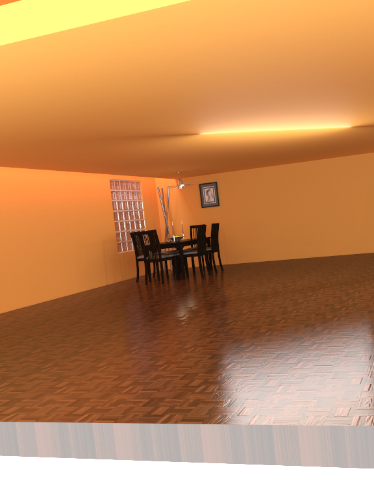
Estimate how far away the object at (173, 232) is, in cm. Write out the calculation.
Edges: (172, 221), (174, 241)
Real size ≈ 32.5 cm
Size in the image = √((174 - 172)² + (241 - 221)²) = 20 px
Focal length ≈ 580 px
Distance = focal length · real size / size in the image = 580 · 32.5 / 20 = 942.5 cm
